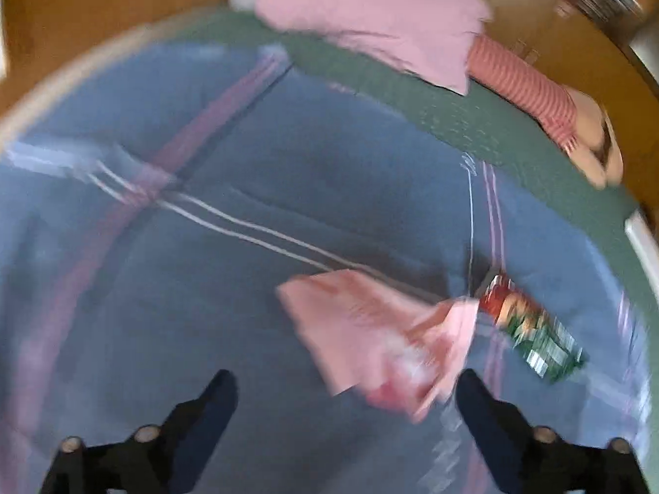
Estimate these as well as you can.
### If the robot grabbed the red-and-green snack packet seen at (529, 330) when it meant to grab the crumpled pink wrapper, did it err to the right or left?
right

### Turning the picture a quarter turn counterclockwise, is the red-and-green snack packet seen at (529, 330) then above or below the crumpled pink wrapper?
above

